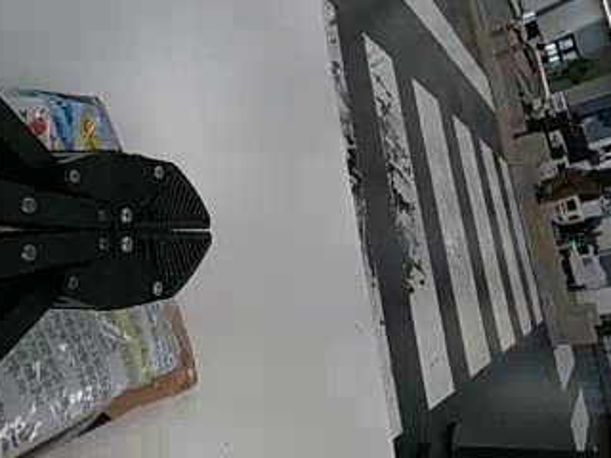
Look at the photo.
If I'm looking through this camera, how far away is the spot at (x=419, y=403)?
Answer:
2.068 meters.
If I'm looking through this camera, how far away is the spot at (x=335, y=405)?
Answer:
0.367 meters.
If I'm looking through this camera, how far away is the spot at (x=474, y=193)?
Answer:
3.893 meters.
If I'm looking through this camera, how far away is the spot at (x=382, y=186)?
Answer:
2.296 meters.
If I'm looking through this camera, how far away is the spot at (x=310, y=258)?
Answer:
0.390 meters.
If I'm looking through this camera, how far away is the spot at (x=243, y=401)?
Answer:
0.293 meters.
